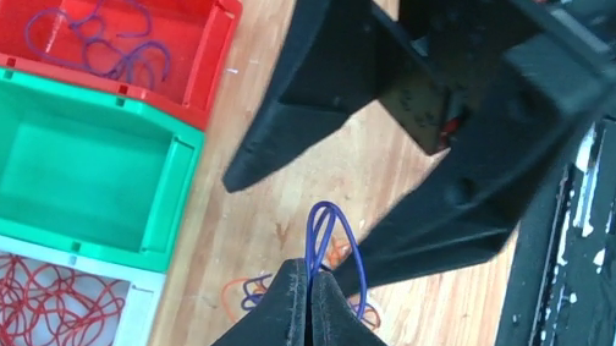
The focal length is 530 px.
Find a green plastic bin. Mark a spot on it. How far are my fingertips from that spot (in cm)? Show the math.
Where the fingertips would meet: pixel (308, 276), depth ~ 14.9 cm
Green plastic bin: pixel (62, 168), depth ~ 46.4 cm
Forward = object depth - fingertip depth = 46.4 - 14.9 = 31.5 cm
Right of the fingertips ~ -21.9 cm
Down from the fingertips ~ -5.6 cm
Distance = sqrt(forward**2 + right**2 + down**2) = sqrt(31.5**2 + (-21.9)**2 + (-5.6)**2) = 38.8 cm
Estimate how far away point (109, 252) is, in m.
0.386
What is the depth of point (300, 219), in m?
0.467
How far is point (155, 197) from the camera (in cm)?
42.1
